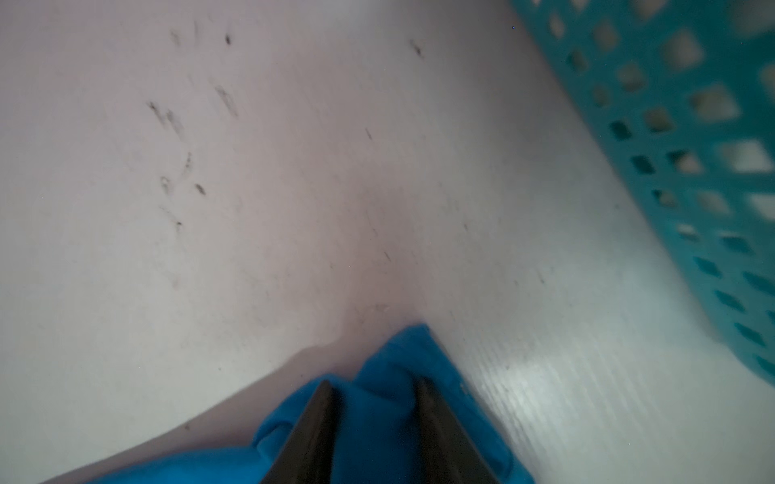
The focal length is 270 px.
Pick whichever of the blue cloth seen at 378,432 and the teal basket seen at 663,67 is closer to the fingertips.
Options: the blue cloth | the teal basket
the blue cloth

